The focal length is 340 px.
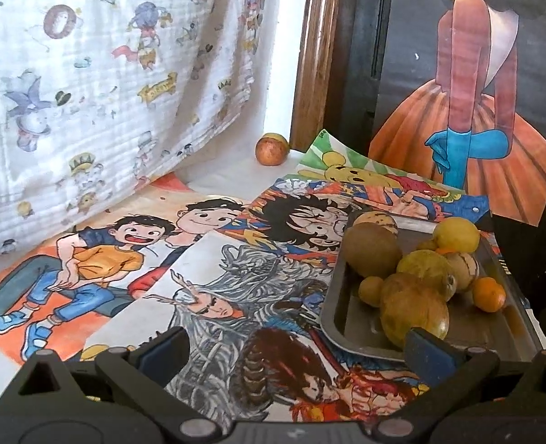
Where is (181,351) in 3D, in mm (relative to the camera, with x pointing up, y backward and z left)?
(-50, -121, 37)

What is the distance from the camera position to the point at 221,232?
379 mm

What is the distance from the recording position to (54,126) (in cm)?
26.1

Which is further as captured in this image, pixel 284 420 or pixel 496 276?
pixel 496 276

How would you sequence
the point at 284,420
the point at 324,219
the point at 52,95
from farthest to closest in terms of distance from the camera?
the point at 324,219 > the point at 52,95 > the point at 284,420

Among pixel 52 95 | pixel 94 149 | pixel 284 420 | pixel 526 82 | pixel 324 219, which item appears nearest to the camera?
pixel 284 420

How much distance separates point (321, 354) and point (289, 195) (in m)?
0.343

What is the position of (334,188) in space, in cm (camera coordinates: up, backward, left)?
(5.6, -55.9, -10.3)

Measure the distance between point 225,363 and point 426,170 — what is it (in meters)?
0.879

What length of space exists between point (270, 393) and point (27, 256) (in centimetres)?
28.5

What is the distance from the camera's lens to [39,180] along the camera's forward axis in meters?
0.259

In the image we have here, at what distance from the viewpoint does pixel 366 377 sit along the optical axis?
0.210 meters

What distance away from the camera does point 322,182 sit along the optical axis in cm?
57.4

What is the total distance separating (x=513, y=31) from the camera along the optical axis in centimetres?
65.4

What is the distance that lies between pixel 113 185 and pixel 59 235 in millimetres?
86

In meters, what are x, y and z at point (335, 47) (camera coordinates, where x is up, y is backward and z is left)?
(0.485, -0.835, -0.165)

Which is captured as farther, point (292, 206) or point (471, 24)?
point (471, 24)

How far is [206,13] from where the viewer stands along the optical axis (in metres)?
0.413

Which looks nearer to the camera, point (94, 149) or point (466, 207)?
point (94, 149)

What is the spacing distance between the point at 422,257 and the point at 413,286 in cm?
5.6

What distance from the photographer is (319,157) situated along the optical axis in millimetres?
737

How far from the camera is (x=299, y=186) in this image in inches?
22.78

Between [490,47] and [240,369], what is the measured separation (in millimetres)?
993
